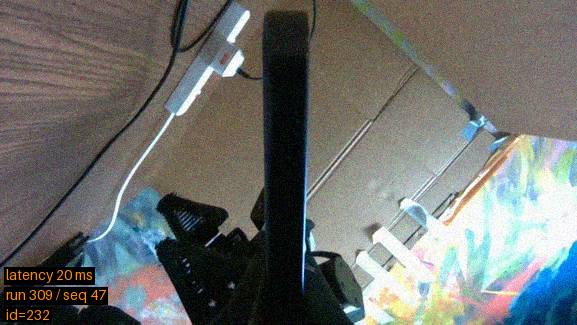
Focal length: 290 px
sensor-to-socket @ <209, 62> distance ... 458 mm
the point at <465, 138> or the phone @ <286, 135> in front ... the phone @ <286, 135>
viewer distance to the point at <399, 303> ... 1143 mm
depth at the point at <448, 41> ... 669 mm
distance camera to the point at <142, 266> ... 1039 mm
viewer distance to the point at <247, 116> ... 893 mm
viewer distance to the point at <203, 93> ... 738 mm
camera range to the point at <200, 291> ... 238 mm
